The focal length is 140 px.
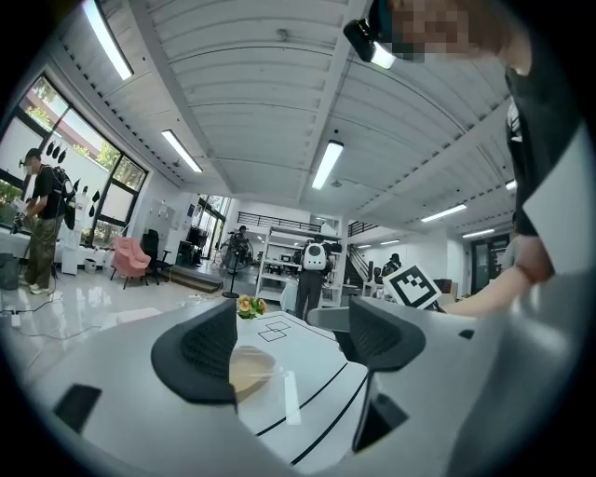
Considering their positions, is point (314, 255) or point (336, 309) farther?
point (314, 255)

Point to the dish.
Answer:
(252, 367)

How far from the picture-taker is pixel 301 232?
10.954 feet

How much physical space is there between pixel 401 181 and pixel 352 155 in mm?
1191

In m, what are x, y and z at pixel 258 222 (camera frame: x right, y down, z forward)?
(-1.117, -0.367, 4.008)

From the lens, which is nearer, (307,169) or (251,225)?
(307,169)

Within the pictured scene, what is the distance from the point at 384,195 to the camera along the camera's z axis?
9.421 feet

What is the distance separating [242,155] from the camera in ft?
7.773

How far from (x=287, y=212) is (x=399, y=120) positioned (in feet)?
11.016

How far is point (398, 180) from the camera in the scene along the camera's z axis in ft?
7.581

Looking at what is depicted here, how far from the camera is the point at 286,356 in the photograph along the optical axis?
356 millimetres

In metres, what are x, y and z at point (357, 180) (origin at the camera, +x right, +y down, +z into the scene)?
(1.236, -1.116, 2.637)

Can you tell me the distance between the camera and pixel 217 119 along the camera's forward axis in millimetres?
1574

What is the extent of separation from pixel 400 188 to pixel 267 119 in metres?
2.773

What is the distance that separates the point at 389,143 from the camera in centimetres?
160.5

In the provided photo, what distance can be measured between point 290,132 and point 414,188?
2.671m

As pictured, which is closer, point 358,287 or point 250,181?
point 250,181

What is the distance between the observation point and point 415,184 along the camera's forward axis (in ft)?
7.097
